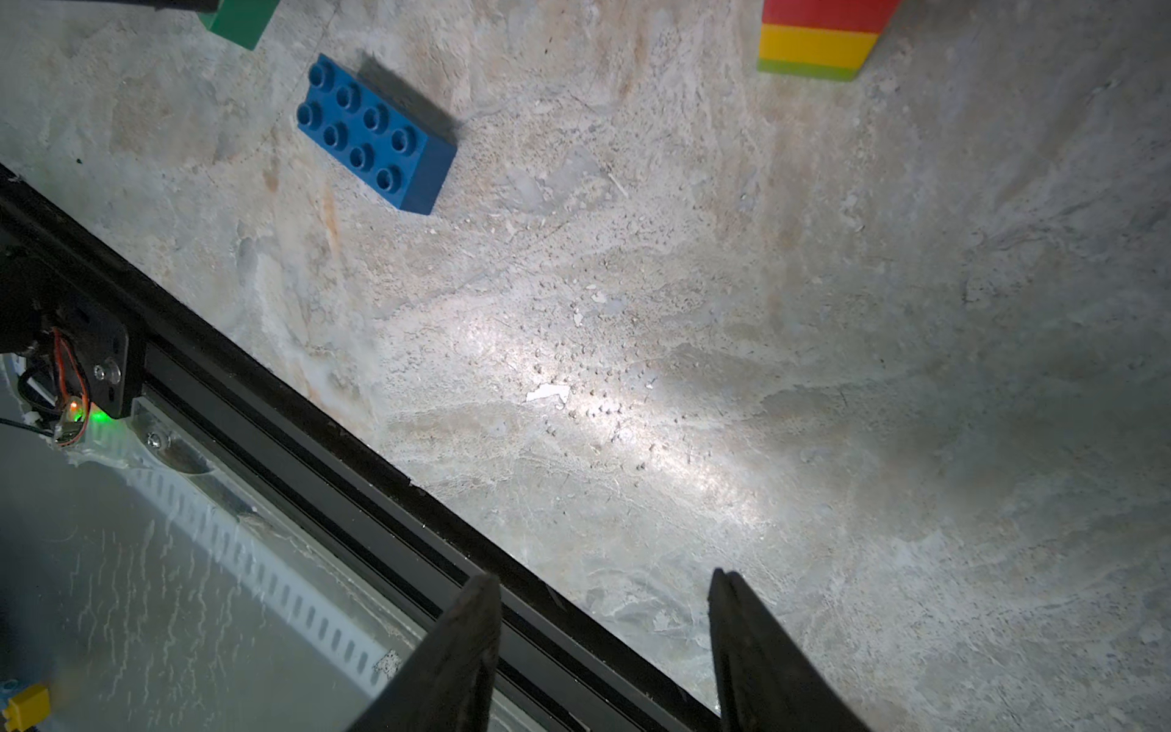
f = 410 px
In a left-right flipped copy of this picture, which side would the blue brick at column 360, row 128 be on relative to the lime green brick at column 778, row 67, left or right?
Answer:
Right
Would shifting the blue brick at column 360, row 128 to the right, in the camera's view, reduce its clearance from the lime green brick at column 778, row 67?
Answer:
Yes
